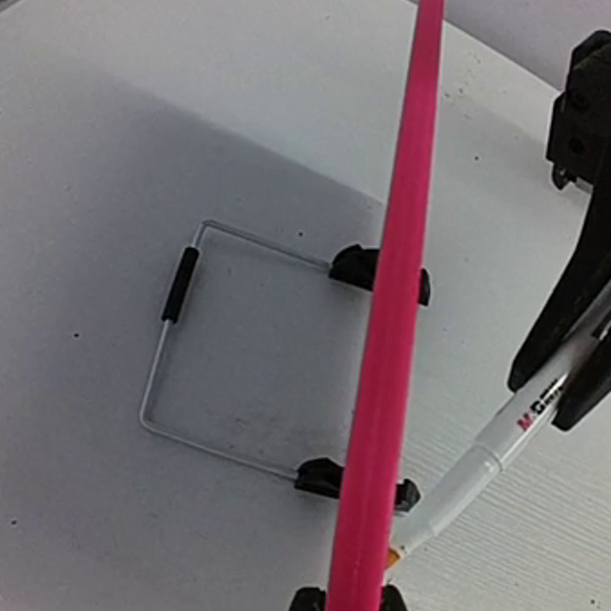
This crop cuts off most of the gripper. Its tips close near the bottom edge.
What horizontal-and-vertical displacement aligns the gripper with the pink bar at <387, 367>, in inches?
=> 0.2 in to the right, then 1.8 in up
